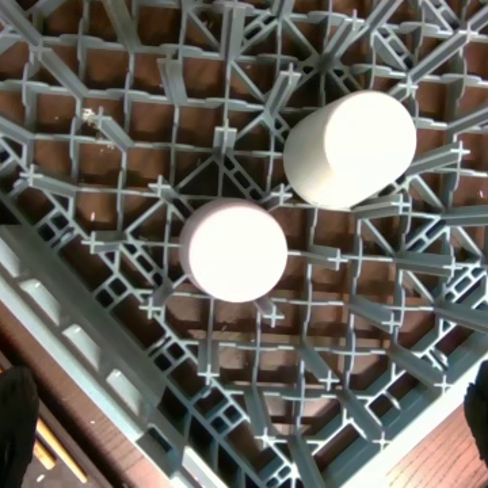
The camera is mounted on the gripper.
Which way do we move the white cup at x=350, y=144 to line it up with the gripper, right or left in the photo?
left
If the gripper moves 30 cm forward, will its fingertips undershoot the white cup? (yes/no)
no
